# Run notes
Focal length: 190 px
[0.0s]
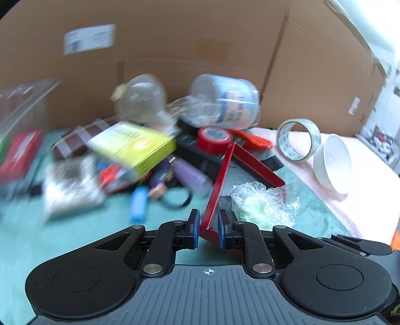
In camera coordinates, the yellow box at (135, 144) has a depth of 0.202m.
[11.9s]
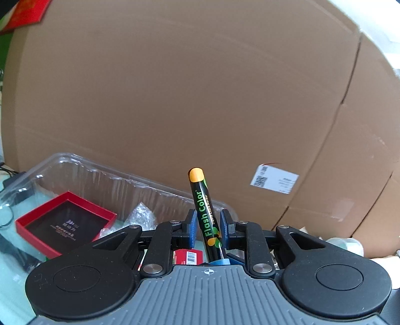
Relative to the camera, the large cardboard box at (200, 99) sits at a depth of 0.238m.
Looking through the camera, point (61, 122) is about 0.232m away.
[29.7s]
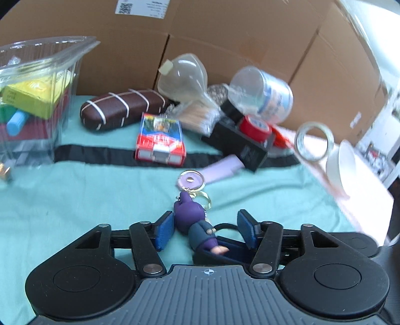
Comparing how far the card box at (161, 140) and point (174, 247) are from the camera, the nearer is point (174, 247).
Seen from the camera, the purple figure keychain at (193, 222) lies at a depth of 0.142m.
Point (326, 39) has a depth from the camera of 0.337m.
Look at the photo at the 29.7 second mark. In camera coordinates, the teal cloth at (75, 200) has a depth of 0.138m.
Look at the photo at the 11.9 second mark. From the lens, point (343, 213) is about 0.366m away.
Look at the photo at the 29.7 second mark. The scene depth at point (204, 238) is 0.126m.
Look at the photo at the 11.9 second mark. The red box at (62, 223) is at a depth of 0.198m.
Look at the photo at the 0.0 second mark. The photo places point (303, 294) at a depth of 0.044m.
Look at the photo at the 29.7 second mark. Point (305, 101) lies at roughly 0.492m from the camera.
